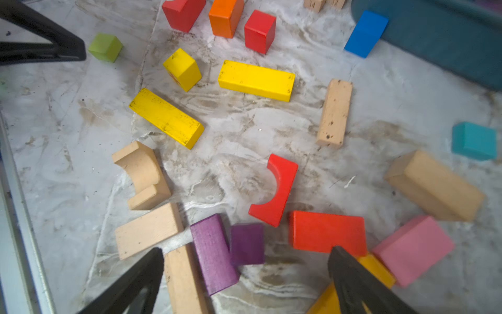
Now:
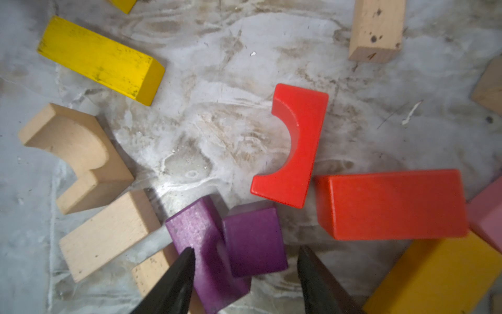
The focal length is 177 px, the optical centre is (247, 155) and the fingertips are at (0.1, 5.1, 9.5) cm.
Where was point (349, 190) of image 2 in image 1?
[304, 220]
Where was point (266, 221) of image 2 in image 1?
[255, 232]
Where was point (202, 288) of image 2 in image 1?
[207, 275]
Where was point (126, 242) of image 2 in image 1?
[162, 236]
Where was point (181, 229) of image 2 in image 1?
[199, 232]
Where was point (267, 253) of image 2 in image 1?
[253, 252]
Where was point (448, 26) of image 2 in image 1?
[372, 135]
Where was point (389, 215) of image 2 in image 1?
[325, 238]
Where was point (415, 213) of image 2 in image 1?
[339, 239]
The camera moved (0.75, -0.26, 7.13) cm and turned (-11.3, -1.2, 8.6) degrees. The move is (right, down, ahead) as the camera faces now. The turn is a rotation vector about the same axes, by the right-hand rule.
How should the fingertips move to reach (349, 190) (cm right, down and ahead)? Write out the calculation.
In image 1: (304, 220)
Lens distortion: small
Corrected for the turn = (304, 220) rotated by (11.3, 1.2, -8.6) degrees = (312, 174)
Disparity in x = 312 - 349 = -37 px
Pixels from centre = 312 - 247 = 65 px
Depth = (focal length * move right - pixels from centre * move ahead) / disparity = (177 * 0.75 - 65 * 7.13) / (-37) = (132.75 - 463.45) / (-37) = -330.7 / (-37) = 8.9 cm
Right of the camera ≈ 5.2 cm
Down from the camera ≈ 1.6 cm
From the fingertips = (right, down, depth) - fingertips = (5.2, 1.6, 8.9) - (0.1, 5.1, 9.5) = (5.1, -3.5, -0.6) cm
Between the fingers? no
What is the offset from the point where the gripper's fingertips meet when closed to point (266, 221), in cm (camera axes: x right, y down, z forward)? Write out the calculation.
In image 1: (255, 232)
Lens distortion: small, but non-square pixels can throw off triangulation
Estimated depth ≈ 8.9 cm
Right of the camera ≈ 0.9 cm
Down from the camera ≈ 3.1 cm
From the fingertips = (right, down, depth) - fingertips = (0.9, 3.1, 8.9) - (0.1, 5.1, 9.5) = (0.8, -2.0, -0.6) cm
Between the fingers? no
